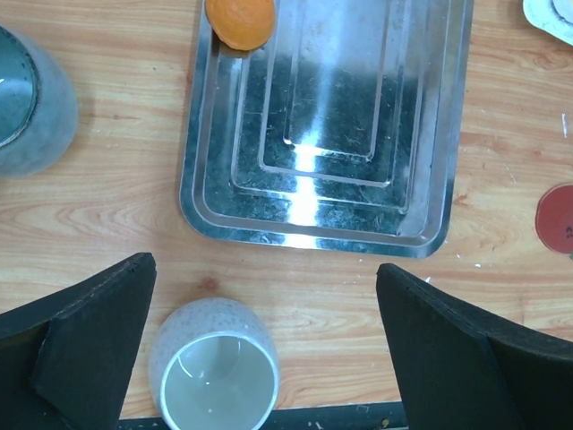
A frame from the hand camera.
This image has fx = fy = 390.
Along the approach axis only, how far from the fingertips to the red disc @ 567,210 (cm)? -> Projected onto the approach axis, the distance from the fingertips to the red disc @ 567,210 comes to 20.4 centimeters.
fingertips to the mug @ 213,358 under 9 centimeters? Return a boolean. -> False
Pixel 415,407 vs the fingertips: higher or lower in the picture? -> Pixel 415,407 is lower in the picture.
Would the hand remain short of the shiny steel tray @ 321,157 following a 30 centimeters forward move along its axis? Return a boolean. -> False
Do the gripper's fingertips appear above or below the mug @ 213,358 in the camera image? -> In the camera image, the gripper's fingertips are above the mug @ 213,358.
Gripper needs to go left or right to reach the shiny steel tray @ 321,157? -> The side of the gripper that the shiny steel tray @ 321,157 is on is the right.
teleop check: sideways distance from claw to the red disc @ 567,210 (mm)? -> To line the gripper up with the red disc @ 567,210, it needs to move 331 millimeters right.
